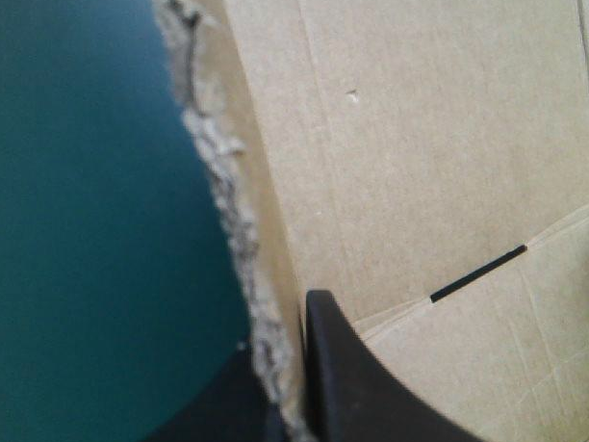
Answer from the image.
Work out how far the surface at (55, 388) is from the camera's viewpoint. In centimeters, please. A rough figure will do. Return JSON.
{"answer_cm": 25}
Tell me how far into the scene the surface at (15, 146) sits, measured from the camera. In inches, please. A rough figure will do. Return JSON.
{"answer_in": 9}
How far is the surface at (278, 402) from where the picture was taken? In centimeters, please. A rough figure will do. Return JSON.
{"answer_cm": 7}
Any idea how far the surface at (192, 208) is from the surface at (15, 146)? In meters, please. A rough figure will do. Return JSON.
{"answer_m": 0.09}
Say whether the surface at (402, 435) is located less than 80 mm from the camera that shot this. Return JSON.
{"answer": true}
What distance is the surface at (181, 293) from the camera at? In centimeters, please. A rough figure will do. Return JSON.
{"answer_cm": 25}
